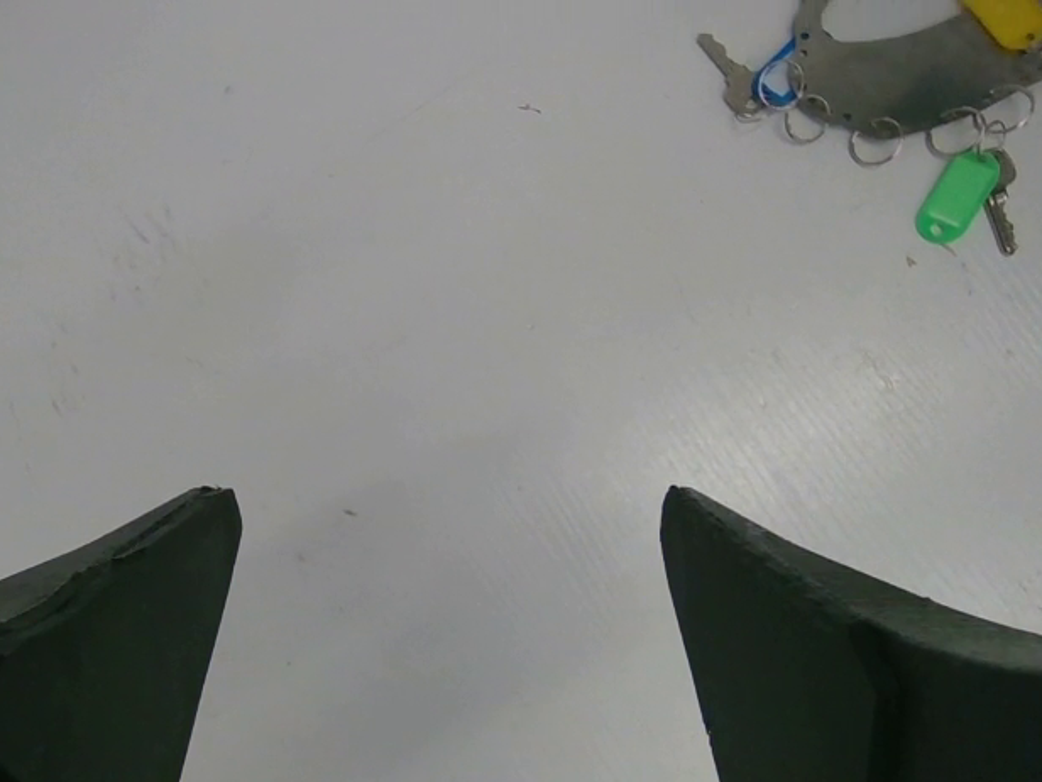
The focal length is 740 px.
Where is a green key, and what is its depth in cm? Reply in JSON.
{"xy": [968, 178], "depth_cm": 33.7}
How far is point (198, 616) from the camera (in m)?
0.13
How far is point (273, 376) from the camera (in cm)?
40.4
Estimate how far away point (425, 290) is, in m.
0.39
